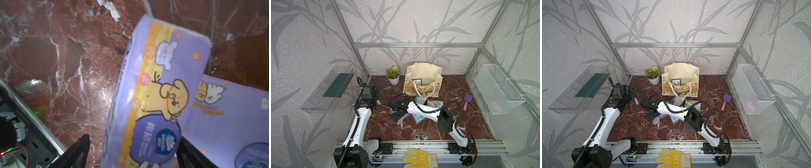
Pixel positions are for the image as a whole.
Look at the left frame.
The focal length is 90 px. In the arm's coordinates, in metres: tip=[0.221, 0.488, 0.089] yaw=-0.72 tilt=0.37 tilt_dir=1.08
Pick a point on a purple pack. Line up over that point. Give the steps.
Purple pack: at (152, 94)
Going straight down, the gripper lands at: (131, 138)
Gap right in the picture ≈ 0.016 m
Gap up in the picture ≈ 0.047 m
Picture right, in the arm's axes = (cos(yaw), sin(yaw)) = (cos(-0.72), sin(-0.72)) = (0.752, -0.659)
Picture up, in the arm's axes = (-sin(yaw), cos(yaw)) = (0.659, 0.752)
Move = gap right * picture right + gap up * picture up = 0.016 * (0.752, -0.659) + 0.047 * (0.659, 0.752) = (0.043, 0.025) m
Goal = tip + move = (0.221, 0.488) + (0.043, 0.025) = (0.264, 0.513) m
Length of the move = sqrt(0.043^2 + 0.025^2) = 0.050 m
Lined up before the move (within 0.02 m)? 0.050 >= 0.02, so no
